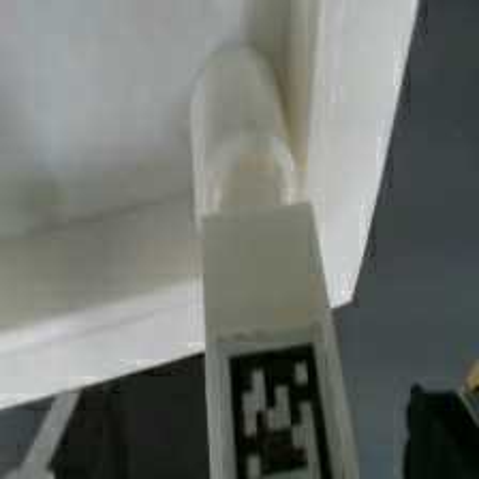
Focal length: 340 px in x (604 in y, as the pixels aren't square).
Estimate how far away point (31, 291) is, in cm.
12.6
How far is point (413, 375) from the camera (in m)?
0.267
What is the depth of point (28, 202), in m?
0.129
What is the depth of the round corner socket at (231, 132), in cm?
10.7
